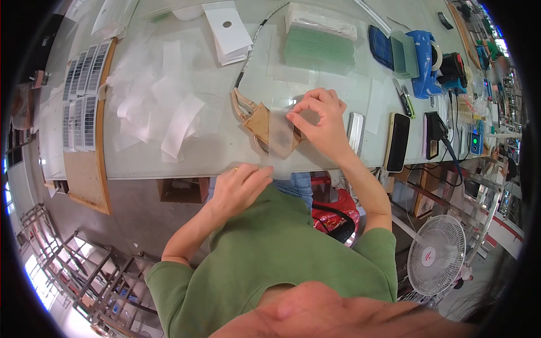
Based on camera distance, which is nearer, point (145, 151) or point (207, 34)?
point (207, 34)

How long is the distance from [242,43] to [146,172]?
13.58 inches

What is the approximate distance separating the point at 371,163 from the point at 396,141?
98 mm

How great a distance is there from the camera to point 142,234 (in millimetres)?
1210

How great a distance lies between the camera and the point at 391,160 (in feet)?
1.226

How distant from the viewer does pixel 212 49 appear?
0.935ft

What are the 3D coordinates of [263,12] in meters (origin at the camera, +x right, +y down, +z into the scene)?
(-0.013, -0.333, 0.264)

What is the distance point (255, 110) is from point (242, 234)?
0.789ft

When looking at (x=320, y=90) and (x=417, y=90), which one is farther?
(x=417, y=90)

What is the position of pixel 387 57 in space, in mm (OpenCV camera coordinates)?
(314, -285, 309)

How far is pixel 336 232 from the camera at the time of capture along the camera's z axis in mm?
813

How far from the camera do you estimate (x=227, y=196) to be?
0.931ft

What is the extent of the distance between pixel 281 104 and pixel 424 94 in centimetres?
44.5

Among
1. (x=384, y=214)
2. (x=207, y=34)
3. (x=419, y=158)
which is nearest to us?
(x=207, y=34)

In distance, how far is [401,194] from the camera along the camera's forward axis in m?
1.184

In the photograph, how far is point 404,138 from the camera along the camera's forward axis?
365mm

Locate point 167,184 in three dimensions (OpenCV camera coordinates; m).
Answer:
(-0.640, 0.125, 0.956)

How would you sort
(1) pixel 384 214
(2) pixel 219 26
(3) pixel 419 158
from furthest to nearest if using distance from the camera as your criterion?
(3) pixel 419 158 → (1) pixel 384 214 → (2) pixel 219 26

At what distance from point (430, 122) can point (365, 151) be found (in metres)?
0.302

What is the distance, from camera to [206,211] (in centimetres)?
31.6

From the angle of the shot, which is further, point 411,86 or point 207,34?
point 411,86

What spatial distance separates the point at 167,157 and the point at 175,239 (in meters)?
0.182

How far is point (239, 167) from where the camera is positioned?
0.918 ft
